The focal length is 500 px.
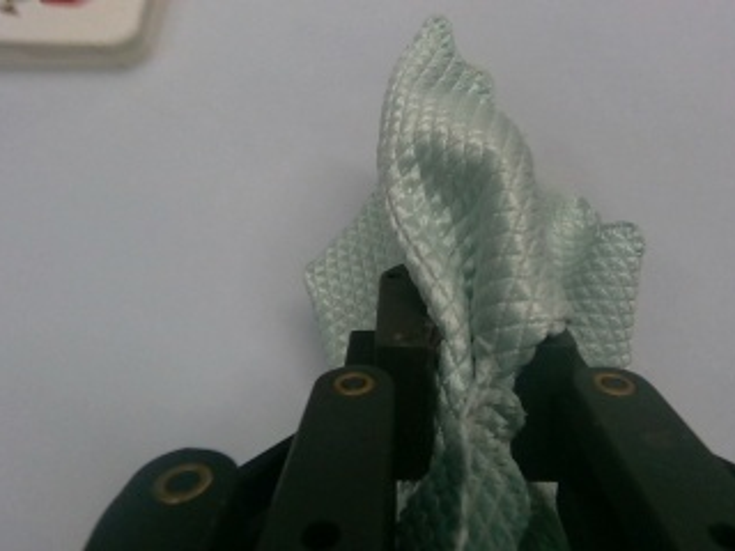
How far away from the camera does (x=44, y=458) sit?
14.0cm

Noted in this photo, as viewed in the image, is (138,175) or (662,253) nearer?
(662,253)

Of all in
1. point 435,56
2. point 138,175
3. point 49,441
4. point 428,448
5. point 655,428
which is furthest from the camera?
point 138,175

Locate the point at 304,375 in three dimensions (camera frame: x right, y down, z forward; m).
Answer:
(-0.017, 0.028, 0.142)

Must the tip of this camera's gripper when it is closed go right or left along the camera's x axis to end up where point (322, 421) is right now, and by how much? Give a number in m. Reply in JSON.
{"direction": "left", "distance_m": 0.024}

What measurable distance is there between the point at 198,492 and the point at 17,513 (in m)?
0.110

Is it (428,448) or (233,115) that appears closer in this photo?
(428,448)

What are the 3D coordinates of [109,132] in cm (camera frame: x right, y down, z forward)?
(-8.8, -4.9, 17.8)

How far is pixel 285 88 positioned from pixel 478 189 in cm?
11.4

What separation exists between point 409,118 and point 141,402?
0.355ft

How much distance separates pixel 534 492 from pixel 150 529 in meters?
0.059

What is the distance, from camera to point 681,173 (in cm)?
15.4

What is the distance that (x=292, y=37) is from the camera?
18.7 centimetres

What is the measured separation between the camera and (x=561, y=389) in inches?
2.91

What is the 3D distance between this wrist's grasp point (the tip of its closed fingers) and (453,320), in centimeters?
2.7

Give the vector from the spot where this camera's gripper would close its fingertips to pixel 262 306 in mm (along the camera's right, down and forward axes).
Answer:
(-48, 3, 39)

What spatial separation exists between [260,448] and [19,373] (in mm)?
74

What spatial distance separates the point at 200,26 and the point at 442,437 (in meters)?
0.180

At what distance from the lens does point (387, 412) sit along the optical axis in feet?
0.214

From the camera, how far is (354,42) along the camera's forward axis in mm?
184

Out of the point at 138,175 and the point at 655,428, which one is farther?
the point at 138,175

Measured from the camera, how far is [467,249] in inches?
3.52

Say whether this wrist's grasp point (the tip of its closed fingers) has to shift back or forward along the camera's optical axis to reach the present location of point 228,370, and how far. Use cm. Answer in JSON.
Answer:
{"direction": "forward", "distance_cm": 3.3}

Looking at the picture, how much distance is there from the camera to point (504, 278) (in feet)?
0.268

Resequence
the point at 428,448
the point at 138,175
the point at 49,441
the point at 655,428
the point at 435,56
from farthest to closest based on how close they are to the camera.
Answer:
the point at 138,175
the point at 49,441
the point at 435,56
the point at 428,448
the point at 655,428

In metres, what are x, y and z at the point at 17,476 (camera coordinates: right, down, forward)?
(-0.091, 0.053, 0.138)

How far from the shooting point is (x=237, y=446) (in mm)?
137
